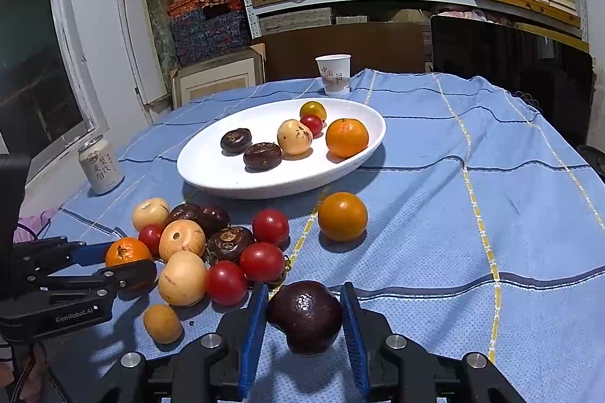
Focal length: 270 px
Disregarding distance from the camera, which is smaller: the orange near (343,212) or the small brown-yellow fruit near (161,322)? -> small brown-yellow fruit
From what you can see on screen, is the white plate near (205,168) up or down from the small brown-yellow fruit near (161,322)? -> up
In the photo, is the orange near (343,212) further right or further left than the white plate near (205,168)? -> right
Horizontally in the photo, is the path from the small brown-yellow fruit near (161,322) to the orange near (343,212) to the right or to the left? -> right
